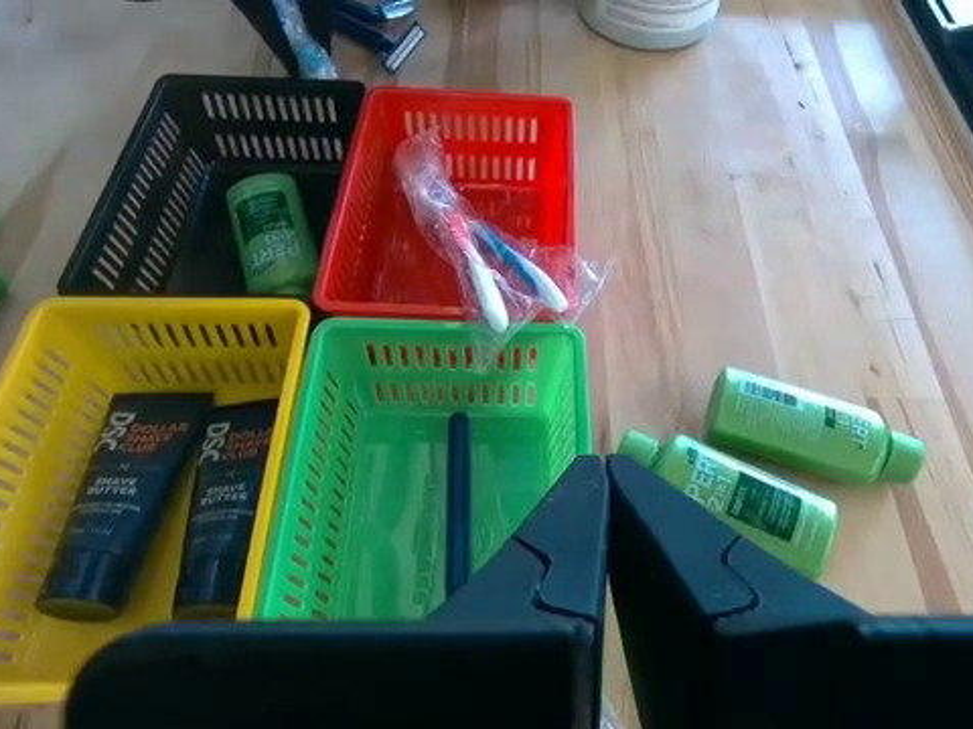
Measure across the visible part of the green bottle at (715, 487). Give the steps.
True size ~ 9.8 cm
Endpoints: (621, 440), (831, 545)
Apparent size = sqrt((831 - 621)**2 + (545 - 440)**2) = 235 px
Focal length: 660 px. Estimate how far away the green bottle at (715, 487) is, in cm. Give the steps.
Depth = focal length * true size / apparent size = 660 * 9.8 / 235 = 27.5 cm
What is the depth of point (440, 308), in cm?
28.2
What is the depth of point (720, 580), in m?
0.065
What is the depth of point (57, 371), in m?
0.274
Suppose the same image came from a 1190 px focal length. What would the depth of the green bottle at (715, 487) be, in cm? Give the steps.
Depth = focal length * true size / apparent size = 1190 * 9.8 / 235 = 49.6 cm
